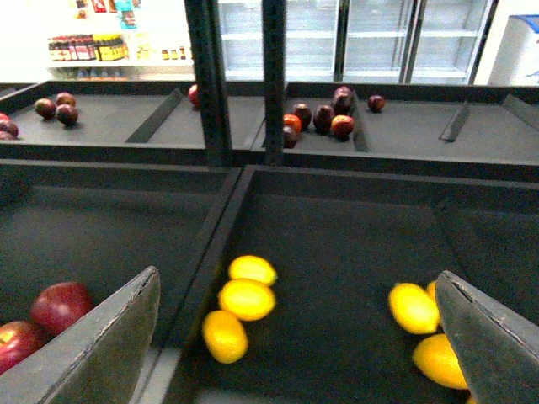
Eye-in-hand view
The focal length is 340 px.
[request] How far is the lemons located at x=244, y=299 displaced sideways from the gripper fingers, in cm? Roughly is fine.
[reply] The sideways correction needed to align the end effector with the lemons located at x=244, y=299 is 5 centimeters left.
